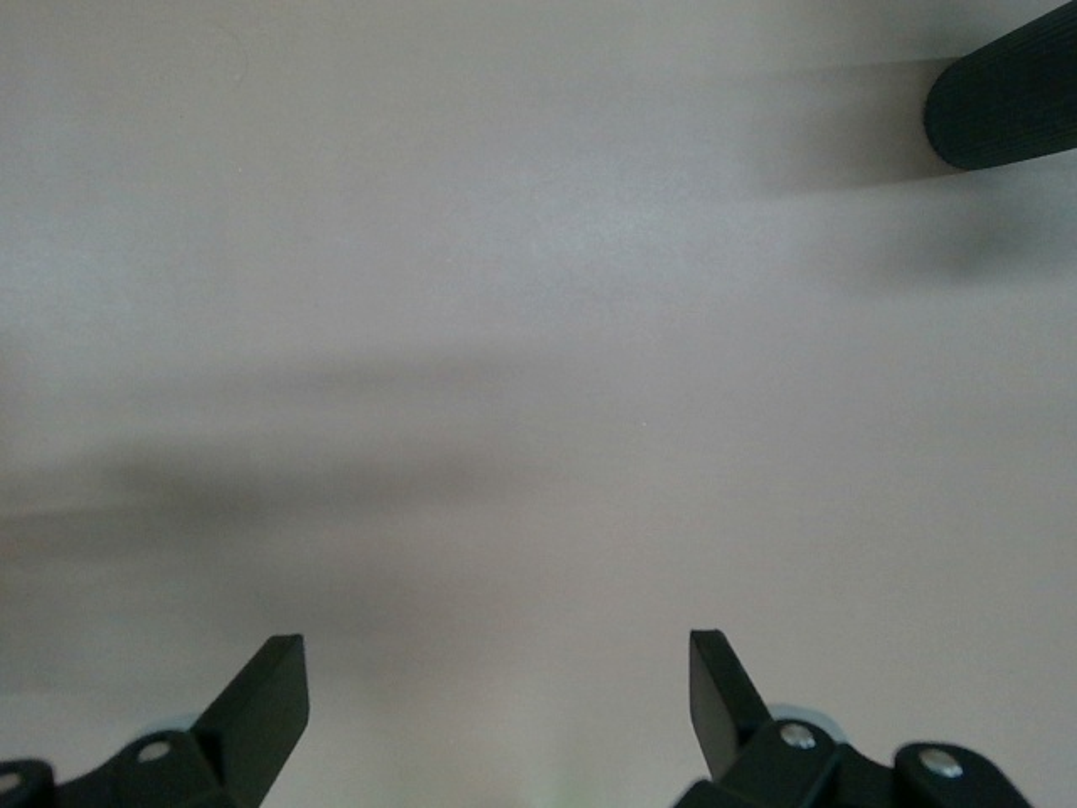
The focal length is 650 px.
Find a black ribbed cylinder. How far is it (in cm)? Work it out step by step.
Position in the image: (1000, 108)
Endpoints: (995, 40), (1021, 159)
Span in pixels = √((1021 - 995)² + (159 - 40)²) = 122 px
Physical span ≈ 9.1 cm
Distance = focal length × physical span / span in pixels = 650 × 9.1 / 122 = 48.5 cm
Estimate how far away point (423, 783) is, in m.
0.681
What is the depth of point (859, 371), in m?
0.609
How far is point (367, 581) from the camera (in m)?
0.633
